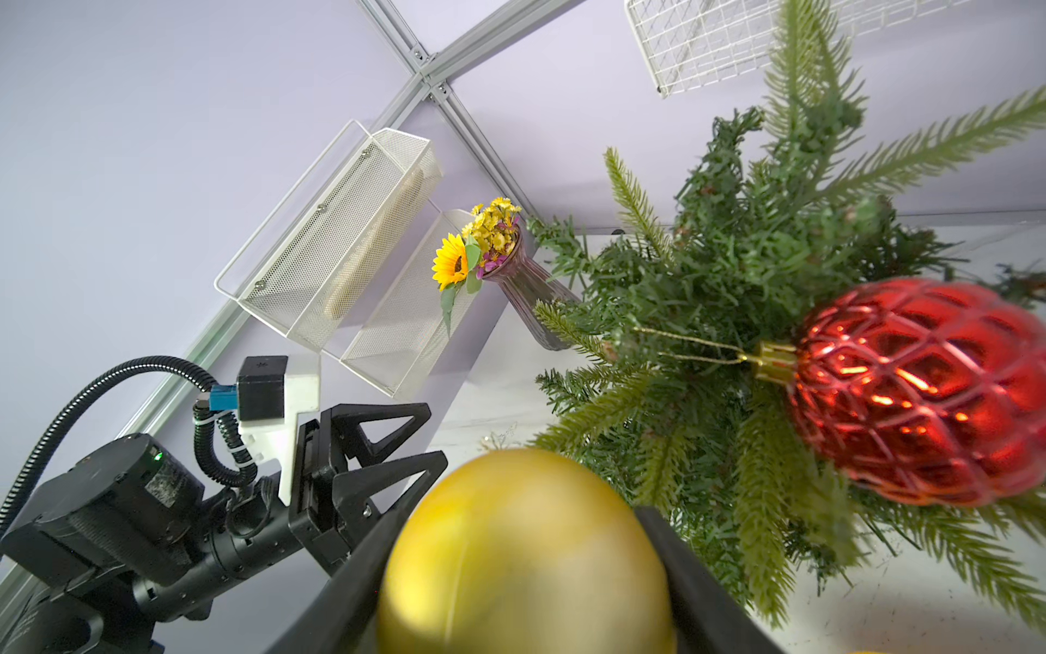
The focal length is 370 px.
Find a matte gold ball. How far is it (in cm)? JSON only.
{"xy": [524, 564], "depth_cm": 6.5}
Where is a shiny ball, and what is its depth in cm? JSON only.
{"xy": [917, 391], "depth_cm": 8.3}
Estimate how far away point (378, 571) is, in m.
0.075
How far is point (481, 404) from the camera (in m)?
0.711
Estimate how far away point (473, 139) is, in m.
0.744
